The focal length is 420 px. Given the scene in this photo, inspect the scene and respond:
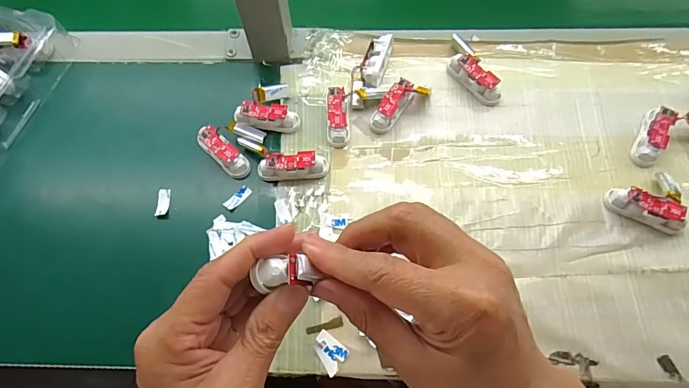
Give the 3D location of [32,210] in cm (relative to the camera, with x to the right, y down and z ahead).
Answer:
(-28.0, 1.5, 36.7)

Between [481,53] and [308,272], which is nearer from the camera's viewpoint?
[308,272]

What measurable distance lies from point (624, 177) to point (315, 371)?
1.037 feet

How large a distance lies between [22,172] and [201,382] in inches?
12.71

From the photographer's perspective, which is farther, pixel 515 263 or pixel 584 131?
pixel 584 131

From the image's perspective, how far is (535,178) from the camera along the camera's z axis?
37.9cm

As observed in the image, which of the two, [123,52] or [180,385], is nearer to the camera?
[180,385]

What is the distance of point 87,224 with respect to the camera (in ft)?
1.202

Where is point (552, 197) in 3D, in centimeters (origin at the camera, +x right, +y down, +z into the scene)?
(18.2, 0.4, 37.2)

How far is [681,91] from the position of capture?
419mm

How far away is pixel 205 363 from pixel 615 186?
1.191 ft

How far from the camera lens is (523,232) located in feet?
1.176

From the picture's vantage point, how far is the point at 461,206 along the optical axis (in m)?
0.370

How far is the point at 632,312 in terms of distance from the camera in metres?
0.332

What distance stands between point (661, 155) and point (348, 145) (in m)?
0.283

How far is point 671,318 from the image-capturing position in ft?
1.091

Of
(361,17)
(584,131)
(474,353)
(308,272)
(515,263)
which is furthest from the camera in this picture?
(361,17)

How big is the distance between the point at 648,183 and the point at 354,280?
1.051 ft

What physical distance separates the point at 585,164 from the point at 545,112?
0.205ft

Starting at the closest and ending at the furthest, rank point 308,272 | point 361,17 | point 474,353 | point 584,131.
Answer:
point 474,353, point 308,272, point 584,131, point 361,17

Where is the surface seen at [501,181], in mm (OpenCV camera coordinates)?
(141, -11, 380)

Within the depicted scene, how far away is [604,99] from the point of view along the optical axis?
41.3 cm

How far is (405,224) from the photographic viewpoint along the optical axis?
0.194m
